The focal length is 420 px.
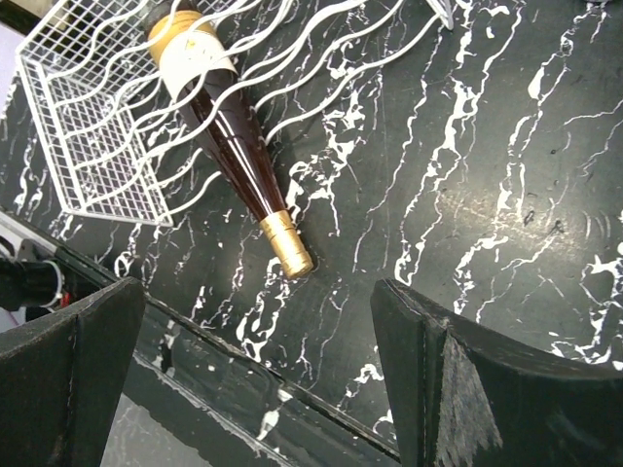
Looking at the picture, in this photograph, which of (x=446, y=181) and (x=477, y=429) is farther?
(x=446, y=181)

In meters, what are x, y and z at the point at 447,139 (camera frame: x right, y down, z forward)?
(0.123, -0.086, 0.395)

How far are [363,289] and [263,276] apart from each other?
0.111 m

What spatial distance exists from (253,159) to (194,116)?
78mm

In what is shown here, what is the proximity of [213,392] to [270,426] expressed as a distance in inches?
3.03

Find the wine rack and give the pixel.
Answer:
[94,117]

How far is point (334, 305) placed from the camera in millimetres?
420

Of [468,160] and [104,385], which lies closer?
[104,385]

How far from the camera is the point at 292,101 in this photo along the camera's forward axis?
1.509ft

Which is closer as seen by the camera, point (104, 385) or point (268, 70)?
point (104, 385)

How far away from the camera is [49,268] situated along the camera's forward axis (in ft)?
1.792

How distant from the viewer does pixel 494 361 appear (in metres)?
0.076

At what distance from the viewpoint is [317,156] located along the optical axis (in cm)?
44.2

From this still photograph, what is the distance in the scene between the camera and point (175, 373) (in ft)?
1.603

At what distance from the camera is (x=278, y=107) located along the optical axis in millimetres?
466

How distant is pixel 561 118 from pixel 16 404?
408 mm

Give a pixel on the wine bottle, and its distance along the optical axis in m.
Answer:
(229, 127), 0.413 m

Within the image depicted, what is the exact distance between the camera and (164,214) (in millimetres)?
489

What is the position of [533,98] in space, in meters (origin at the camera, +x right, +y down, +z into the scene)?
(0.188, -0.114, 0.371)
